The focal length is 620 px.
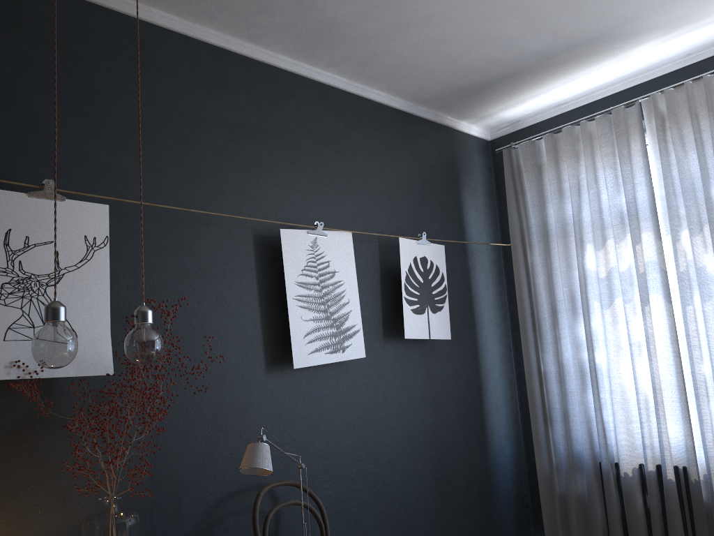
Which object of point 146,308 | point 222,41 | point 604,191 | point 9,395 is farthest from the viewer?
point 604,191

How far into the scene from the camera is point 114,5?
8.53 feet

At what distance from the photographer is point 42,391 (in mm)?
2191

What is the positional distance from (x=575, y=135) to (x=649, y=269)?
94 centimetres

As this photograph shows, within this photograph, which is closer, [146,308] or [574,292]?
[146,308]

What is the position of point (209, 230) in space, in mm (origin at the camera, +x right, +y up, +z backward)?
(-659, 211, -2763)

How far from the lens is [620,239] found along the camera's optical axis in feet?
11.7

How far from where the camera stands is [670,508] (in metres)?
3.27

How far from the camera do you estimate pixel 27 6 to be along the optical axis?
2370 mm

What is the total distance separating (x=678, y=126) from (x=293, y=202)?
2126mm

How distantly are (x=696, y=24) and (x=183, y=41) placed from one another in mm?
2574

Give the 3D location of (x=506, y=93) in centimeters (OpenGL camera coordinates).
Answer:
(93, 114, -383)

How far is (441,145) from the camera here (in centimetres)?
407

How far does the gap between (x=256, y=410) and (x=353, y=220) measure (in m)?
1.18

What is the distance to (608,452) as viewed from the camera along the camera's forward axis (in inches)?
141

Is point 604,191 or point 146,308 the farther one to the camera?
point 604,191

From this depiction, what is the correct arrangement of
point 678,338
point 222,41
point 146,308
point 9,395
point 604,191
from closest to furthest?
point 146,308, point 9,395, point 222,41, point 678,338, point 604,191

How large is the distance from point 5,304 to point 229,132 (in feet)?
4.22

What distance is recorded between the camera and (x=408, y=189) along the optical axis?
12.3 ft

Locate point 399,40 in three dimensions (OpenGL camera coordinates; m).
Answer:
(0.22, 1.20, -3.13)

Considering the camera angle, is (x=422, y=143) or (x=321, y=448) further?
(x=422, y=143)

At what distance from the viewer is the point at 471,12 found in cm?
293

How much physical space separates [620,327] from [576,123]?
1268 mm
